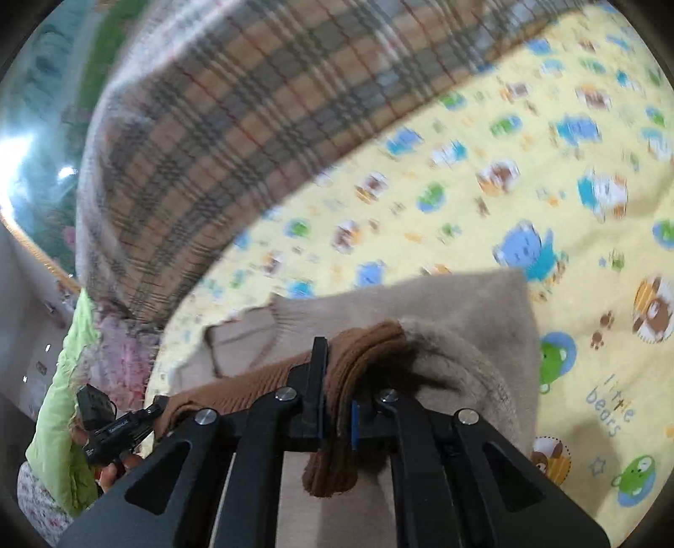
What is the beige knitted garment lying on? It is lying on the yellow fabric printed with cartoon animals.
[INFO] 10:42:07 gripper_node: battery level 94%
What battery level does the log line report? The log line reports a battery level of 94%.
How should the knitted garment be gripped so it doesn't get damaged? Gently, without snagging or stretching the knit.
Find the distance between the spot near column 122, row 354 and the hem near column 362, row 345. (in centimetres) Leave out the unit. 73.4
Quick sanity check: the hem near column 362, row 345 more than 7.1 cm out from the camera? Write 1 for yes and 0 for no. 1
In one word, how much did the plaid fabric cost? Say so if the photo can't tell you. Unknown
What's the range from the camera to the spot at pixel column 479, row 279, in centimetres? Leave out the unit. 10.7
